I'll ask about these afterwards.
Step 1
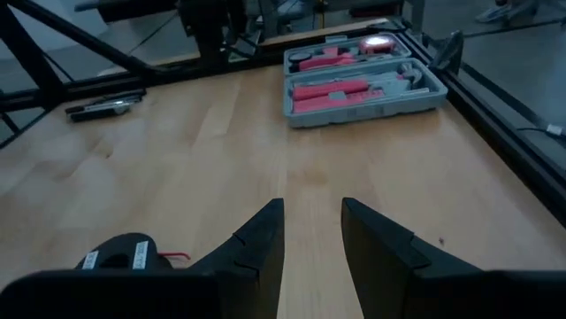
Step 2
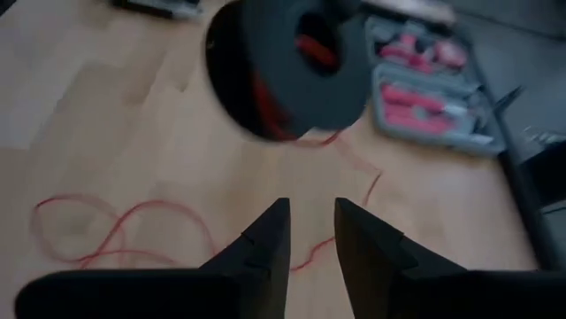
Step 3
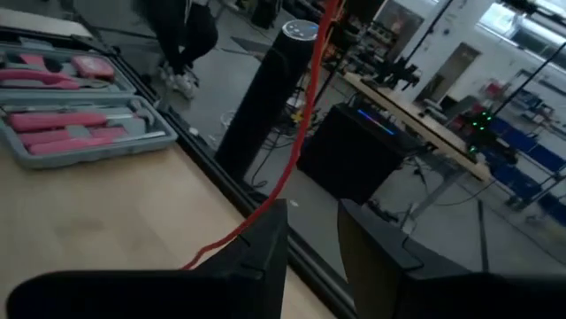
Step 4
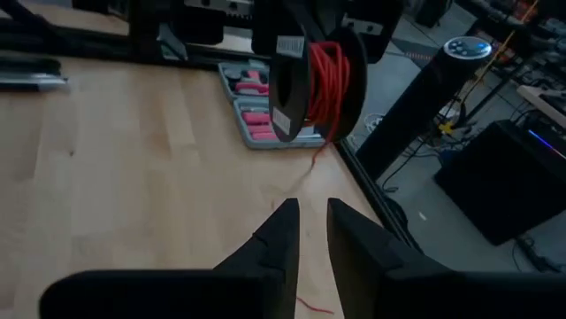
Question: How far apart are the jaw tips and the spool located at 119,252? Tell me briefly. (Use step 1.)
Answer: About 7.6 in from the spool located at 119,252.

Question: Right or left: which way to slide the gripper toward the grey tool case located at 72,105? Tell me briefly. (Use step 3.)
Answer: Hmm, left.

